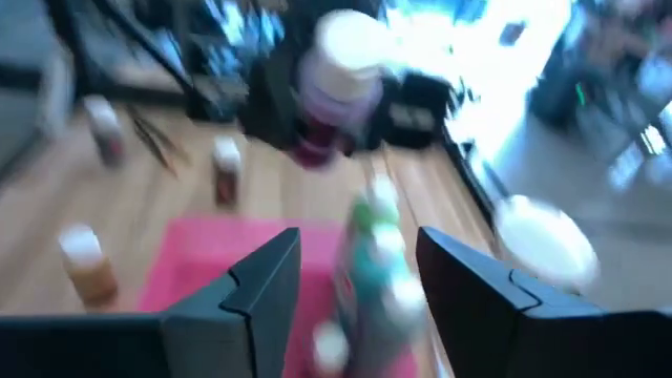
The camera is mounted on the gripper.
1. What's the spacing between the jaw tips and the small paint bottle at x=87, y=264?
about 31 cm
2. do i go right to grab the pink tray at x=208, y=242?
no
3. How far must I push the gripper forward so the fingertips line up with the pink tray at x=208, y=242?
about 26 cm
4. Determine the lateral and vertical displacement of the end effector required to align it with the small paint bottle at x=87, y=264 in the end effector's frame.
left by 23 cm, then down by 12 cm
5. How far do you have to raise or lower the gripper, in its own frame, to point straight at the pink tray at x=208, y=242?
down by 15 cm
